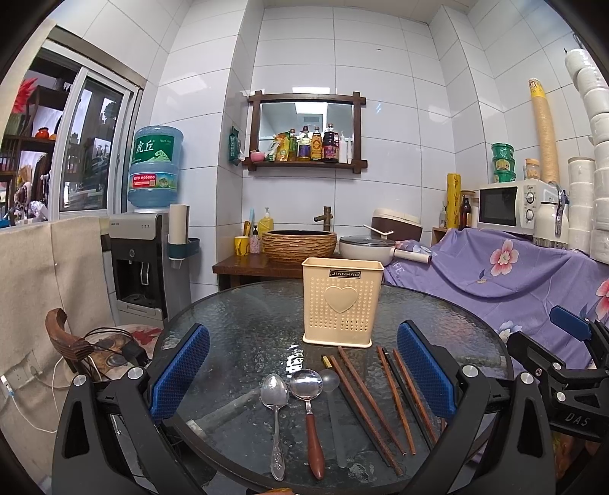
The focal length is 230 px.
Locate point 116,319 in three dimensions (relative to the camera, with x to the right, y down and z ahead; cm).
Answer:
(-94.4, 31.6, 86.0)

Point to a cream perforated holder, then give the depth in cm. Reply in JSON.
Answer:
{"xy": [341, 300], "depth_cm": 39.8}

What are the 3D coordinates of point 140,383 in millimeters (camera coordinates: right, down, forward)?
(-61, 48, 62)

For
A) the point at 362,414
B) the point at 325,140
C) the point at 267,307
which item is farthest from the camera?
the point at 325,140

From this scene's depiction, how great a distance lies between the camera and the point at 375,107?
51.10 inches

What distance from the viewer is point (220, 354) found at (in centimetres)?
36.9

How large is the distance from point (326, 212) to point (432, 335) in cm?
101.6

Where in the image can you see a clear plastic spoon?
(332, 396)

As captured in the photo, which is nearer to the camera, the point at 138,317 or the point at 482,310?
the point at 482,310

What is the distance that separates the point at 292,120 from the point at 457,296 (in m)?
1.385

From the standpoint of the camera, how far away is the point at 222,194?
44.39 inches

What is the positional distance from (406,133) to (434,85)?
569 mm

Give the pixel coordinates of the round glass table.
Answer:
(236, 335)

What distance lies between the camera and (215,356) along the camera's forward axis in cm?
36.0

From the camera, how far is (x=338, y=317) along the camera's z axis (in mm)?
407

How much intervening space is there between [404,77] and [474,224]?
1.176 m

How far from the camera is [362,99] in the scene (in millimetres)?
1255

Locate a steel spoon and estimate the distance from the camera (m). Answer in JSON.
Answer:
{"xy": [274, 396], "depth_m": 0.261}

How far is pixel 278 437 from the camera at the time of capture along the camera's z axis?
205 millimetres

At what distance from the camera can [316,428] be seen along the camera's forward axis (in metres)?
0.221

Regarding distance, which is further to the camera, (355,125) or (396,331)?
(355,125)

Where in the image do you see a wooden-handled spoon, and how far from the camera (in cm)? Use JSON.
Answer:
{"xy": [307, 396], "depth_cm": 27.2}

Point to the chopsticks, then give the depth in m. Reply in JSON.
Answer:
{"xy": [369, 396], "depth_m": 0.269}
